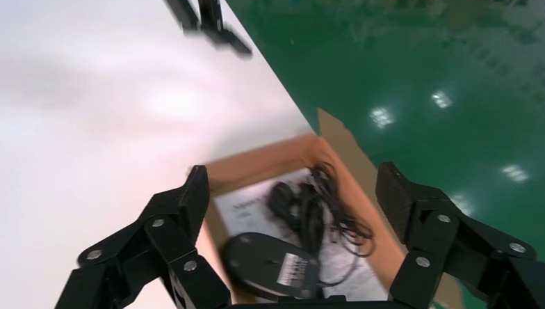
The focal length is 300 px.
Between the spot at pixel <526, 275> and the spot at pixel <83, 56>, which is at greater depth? The spot at pixel <83, 56> is further.
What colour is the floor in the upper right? The floor there is green.
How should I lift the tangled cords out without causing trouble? Lift them slowly and loosen any snags first, so nothing else gets pulled along with them.
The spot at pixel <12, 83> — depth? The camera is 35.9 cm from the spot at pixel <12, 83>.
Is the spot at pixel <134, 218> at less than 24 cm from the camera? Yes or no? No.
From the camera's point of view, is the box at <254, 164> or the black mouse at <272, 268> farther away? I think the box.
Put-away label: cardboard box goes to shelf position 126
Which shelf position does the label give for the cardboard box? The label gives shelf position 126.
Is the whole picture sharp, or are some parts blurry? Much of it is soft and blurry, while the gripper at the bottom edge looks fairly sharp.
